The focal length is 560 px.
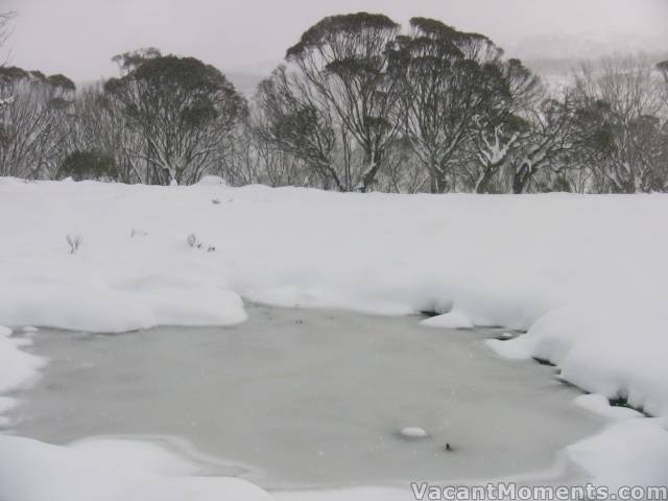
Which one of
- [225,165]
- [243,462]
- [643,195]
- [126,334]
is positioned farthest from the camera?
[225,165]

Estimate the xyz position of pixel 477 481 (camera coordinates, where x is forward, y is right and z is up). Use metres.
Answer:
(2.82, 0.72, -1.16)

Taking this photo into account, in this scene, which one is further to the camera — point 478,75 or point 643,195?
point 478,75

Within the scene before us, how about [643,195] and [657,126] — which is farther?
[657,126]

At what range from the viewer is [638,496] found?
268 cm

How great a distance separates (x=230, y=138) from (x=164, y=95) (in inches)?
165

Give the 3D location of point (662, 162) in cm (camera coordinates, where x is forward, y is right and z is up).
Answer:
(2395, 1400, 376)

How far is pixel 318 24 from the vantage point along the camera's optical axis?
1988 cm

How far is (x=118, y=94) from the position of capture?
22.8 m

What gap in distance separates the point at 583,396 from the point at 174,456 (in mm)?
2817

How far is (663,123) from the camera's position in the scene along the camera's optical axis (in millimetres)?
23375

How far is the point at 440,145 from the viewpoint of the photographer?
68.2 feet

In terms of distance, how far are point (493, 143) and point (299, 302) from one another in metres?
17.0

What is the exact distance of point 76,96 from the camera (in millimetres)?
26641

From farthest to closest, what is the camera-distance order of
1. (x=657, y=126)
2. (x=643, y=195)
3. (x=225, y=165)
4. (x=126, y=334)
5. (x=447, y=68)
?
(x=225, y=165) → (x=657, y=126) → (x=447, y=68) → (x=643, y=195) → (x=126, y=334)

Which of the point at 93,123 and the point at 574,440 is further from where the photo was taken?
the point at 93,123

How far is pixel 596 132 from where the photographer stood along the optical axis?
21.5m

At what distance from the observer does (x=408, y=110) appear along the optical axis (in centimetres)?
2030

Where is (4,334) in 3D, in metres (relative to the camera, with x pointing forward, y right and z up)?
(4.91, -2.88, -0.73)

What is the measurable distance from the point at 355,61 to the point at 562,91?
30.8 feet

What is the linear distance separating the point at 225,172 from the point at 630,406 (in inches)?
1214

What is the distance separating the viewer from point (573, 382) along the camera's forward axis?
4270mm

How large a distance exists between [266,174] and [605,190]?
18976 millimetres
